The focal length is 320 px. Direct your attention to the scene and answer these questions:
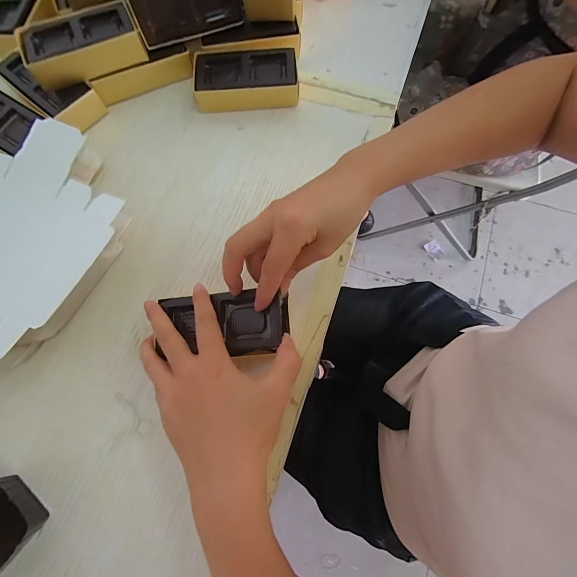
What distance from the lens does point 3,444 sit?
10.66 inches

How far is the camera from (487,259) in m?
1.084

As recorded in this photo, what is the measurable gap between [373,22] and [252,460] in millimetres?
519

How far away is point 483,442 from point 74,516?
32.4cm

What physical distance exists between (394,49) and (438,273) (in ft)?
2.669

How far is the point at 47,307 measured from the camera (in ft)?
0.830

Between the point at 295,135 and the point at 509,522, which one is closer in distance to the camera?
the point at 509,522

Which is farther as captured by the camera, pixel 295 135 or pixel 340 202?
pixel 295 135

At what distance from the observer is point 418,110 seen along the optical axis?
639 millimetres

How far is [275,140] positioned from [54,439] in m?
0.364

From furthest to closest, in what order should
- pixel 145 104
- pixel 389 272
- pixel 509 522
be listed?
pixel 389 272, pixel 145 104, pixel 509 522

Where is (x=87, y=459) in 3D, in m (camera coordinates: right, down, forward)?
(-0.170, 0.144, 0.269)

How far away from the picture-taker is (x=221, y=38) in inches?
14.71

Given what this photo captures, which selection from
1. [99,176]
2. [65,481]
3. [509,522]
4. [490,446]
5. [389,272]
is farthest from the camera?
[389,272]

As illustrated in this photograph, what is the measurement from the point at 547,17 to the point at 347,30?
1.185ft

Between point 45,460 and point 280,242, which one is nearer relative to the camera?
point 280,242

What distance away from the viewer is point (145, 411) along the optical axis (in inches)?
10.91

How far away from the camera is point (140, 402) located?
27.9cm

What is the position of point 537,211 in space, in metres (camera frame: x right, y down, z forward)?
(0.880, -0.271, 1.121)

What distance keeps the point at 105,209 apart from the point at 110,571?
295mm

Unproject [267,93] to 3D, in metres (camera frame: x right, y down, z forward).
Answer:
(-0.023, -0.214, 0.348)

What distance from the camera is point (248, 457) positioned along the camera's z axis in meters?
0.203

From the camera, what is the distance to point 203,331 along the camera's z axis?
23.7 cm
